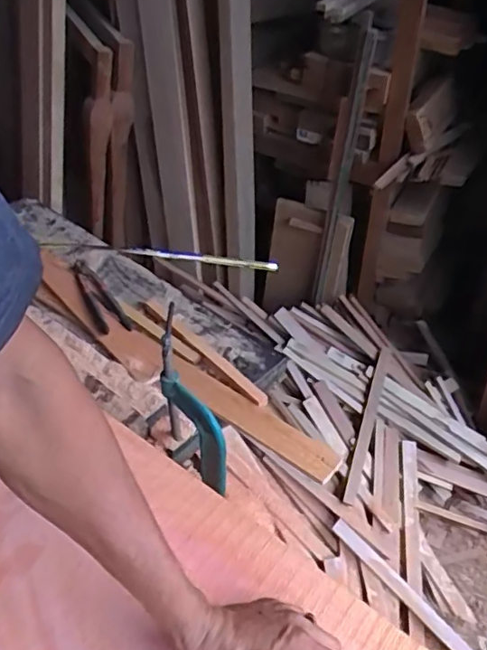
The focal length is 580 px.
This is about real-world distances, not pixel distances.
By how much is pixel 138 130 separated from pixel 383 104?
2.198ft

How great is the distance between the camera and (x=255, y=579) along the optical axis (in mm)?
583

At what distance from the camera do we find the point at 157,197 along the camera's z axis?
1.721 m

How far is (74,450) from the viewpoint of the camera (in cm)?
44.4

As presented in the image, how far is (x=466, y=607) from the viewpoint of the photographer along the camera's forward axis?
137.3 cm

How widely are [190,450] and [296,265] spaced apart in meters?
0.957

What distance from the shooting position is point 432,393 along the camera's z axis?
1.647 metres

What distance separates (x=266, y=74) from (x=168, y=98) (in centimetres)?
29.6

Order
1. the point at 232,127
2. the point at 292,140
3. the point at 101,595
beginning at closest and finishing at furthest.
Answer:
the point at 101,595 < the point at 232,127 < the point at 292,140

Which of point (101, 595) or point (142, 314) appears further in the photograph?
point (142, 314)

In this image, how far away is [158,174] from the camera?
1.675m

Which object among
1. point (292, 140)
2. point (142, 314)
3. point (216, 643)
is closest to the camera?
point (216, 643)

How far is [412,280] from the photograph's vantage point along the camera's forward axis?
1.891 metres

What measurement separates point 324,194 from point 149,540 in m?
1.507

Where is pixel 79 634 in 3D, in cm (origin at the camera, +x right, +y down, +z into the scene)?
(-14.9, 28.0, 51.8)

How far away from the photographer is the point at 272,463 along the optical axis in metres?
1.448

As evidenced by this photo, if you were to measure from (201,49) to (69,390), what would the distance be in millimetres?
1205

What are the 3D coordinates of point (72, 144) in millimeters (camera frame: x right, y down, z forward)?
(-491, -520, 1684)

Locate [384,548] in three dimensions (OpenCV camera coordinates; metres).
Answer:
(0.337, 0.534, 1.364)

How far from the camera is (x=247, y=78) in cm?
142.2

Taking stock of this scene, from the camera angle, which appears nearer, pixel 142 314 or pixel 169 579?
pixel 169 579

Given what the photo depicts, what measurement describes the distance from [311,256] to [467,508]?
83.3 cm

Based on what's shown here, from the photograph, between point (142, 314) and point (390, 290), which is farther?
point (390, 290)
